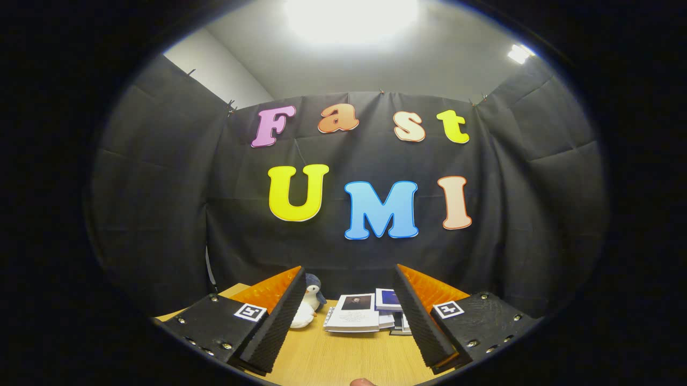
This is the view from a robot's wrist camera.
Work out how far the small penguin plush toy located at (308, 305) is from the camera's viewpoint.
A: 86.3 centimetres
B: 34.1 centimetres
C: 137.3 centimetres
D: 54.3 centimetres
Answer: D: 54.3 centimetres
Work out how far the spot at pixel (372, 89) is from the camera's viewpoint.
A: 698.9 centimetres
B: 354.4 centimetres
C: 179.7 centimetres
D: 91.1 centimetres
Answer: C: 179.7 centimetres
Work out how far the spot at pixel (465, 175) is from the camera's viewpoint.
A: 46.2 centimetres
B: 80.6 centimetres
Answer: B: 80.6 centimetres
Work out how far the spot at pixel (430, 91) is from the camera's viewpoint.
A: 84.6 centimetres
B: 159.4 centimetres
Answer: B: 159.4 centimetres
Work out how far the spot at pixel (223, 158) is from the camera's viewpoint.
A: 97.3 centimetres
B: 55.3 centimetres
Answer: A: 97.3 centimetres
